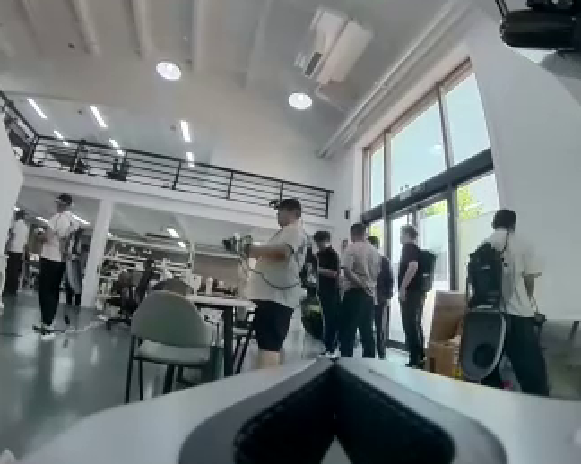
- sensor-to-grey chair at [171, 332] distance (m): 1.40
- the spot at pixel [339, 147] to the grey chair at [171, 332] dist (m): 6.93
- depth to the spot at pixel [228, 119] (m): 7.14
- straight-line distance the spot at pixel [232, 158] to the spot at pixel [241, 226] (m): 1.90
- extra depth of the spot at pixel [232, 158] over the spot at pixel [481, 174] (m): 4.03
